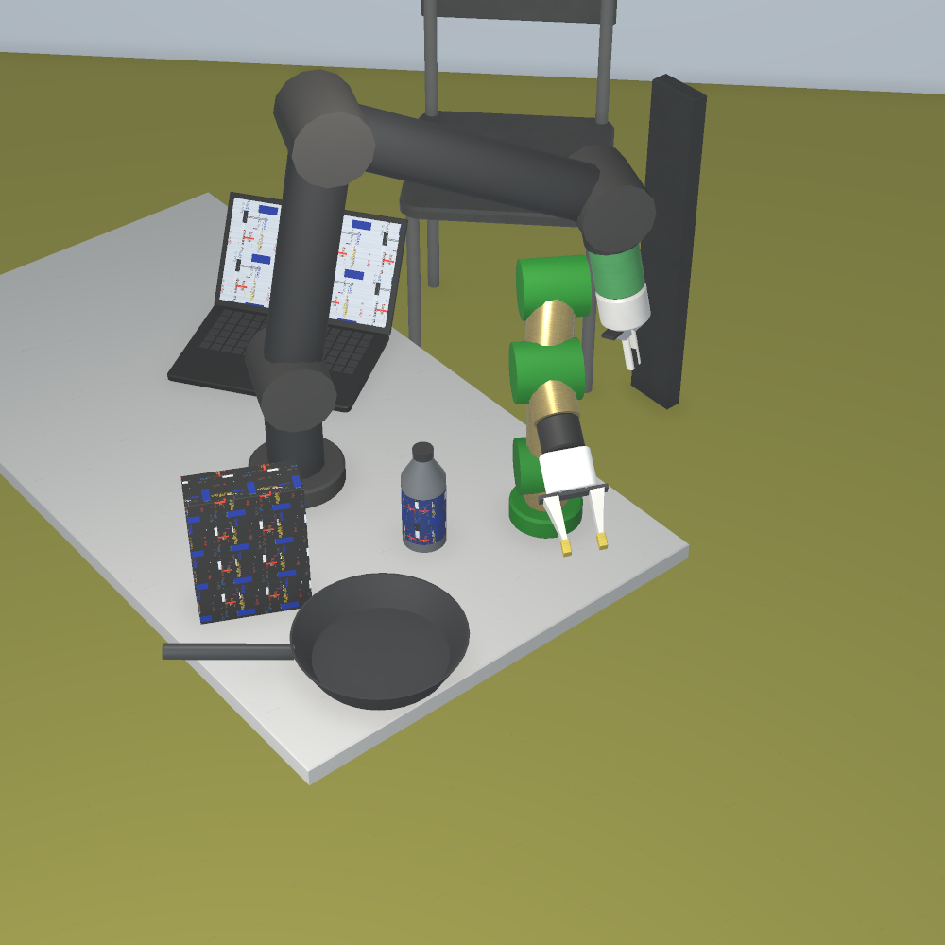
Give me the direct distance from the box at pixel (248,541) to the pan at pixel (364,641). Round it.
0.2 m.

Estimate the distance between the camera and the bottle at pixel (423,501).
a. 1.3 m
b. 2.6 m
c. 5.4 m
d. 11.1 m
b.

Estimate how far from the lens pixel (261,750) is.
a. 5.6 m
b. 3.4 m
b.

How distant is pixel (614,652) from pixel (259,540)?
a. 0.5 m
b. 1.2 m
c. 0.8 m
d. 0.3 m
b.

